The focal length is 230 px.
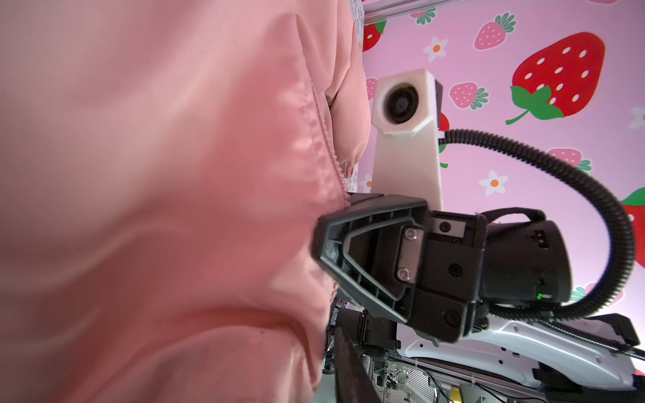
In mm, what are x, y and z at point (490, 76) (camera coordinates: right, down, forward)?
(472, -336, 598)

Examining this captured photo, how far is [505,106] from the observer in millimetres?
591

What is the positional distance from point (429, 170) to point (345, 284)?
80 millimetres

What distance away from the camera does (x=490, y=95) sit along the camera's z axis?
1.976 feet

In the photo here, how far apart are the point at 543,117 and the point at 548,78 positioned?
8.5cm

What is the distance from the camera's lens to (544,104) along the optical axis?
1.839ft

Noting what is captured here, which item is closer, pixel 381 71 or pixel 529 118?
pixel 529 118

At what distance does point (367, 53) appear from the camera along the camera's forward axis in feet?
2.346

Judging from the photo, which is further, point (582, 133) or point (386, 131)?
point (582, 133)

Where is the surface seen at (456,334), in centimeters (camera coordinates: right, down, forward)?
(6.9, 5.6, 10.9)

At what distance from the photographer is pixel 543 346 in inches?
11.74

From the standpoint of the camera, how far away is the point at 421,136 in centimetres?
13.0

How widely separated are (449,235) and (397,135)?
0.202 feet

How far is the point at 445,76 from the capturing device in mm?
639

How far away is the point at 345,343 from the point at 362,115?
0.359 metres

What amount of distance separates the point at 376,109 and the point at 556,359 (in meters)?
0.407

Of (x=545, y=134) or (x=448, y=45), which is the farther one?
(x=448, y=45)

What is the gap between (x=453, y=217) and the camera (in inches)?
4.86

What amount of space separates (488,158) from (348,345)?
73.6 cm

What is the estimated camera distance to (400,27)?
674 mm

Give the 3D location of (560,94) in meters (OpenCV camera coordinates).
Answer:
(0.599, -0.266, 0.547)
